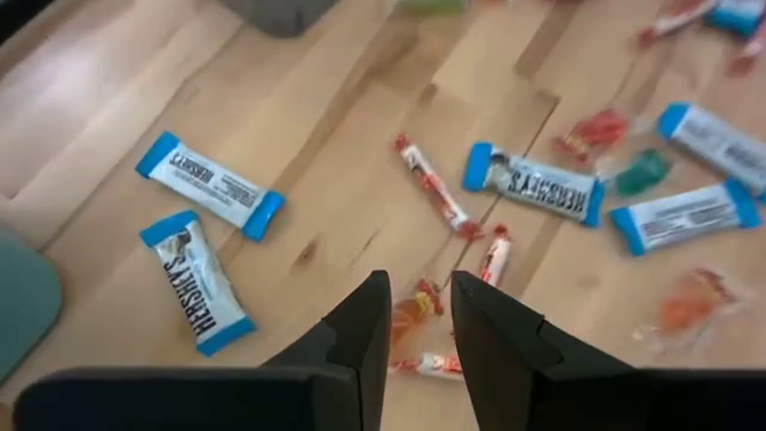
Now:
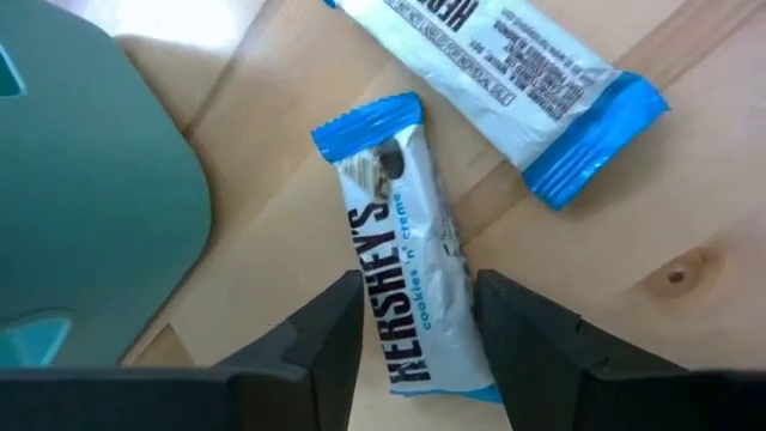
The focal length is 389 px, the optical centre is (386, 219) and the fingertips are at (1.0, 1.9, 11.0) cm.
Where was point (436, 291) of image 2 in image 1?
[213, 283]
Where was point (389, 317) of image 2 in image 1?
[191, 304]
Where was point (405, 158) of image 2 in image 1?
[191, 234]
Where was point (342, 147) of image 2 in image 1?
[158, 238]
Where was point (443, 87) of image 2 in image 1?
[205, 203]
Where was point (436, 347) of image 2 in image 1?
[216, 306]
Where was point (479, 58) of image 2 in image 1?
[217, 191]
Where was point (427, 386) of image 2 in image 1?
[215, 329]
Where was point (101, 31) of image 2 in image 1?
out of view
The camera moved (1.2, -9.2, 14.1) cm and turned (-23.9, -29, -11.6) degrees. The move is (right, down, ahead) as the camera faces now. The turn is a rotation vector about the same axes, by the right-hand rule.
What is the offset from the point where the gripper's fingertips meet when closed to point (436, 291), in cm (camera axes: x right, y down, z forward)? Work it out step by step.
Same point in image 1: (213, 283)
Lens distortion: small
Without the rotation = (213, 283) rotated by (23.9, 29, 11.6) degrees = (428, 102)
Shift in y = 102 - 291 = -189 px
Pixels from centre = 102 - 219 = -117 px
Depth = (focal length × move down - pixels from centre × move ahead) / shift = (389 × (-9.2) - (-117) × 14.1) / (-189) = (-3578.8 - (-1649.7)) / (-189) = -1929.1 / (-189) = 10.2 cm
Right of the camera = (x - centre x) × depth / focal length = (436 - 386) × 10.2 / 389 = 1.3 cm
Down from the camera = (y - centre y) × depth / focal length = (291 - 219) × 10.2 / 389 = 1.9 cm
Offset = (right, down, depth) - fingertips = (1.3, 1.9, 10.2) - (1.0, 1.9, 11.0) = (0.3, 0.0, -0.8) cm
Between the fingers? yes
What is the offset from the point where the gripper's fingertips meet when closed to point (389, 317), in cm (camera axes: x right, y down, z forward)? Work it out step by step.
Same point in image 1: (191, 304)
Lens distortion: small
Without the rotation = (191, 304) rotated by (23.9, 29, 11.6) degrees = (407, 119)
Shift in y = 119 - 317 = -198 px
Pixels from centre = 119 - 219 = -100 px
Depth = (focal length × move down - pixels from centre × move ahead) / shift = (389 × (-9.2) - (-100) × 14.1) / (-198) = (-3578.8 - (-1410)) / (-198) = -2168.8 / (-198) = 11.0 cm
Right of the camera = (x - centre x) × depth / focal length = (389 - 386) × 11.0 / 389 = 0.1 cm
Down from the camera = (y - centre y) × depth / focal length = (317 - 219) × 11.0 / 389 = 2.8 cm
Offset = (right, down, depth) - fingertips = (0.1, 2.8, 11.0) - (1.0, 1.9, 11.0) = (-0.9, 0.9, 0.0) cm
Between the fingers? yes
